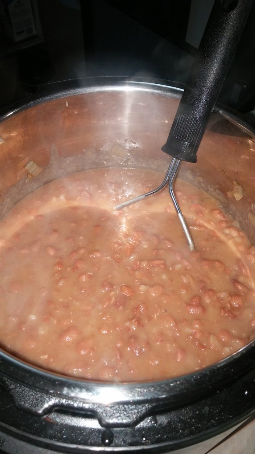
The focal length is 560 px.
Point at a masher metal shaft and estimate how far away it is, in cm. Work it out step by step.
Position in the image: (163, 184)
Opposite edges: (159, 185), (193, 250)
Span in the image = √((193 − 159)² + (250 − 185)²) = 73 px
Real span ≈ 5.5 cm
Distance from the camera = focal length × real span ÷ span in the image = 560 × 5.5 ÷ 73 = 42.2 cm
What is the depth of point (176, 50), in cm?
47.7
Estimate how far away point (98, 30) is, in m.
0.521
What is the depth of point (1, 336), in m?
0.380
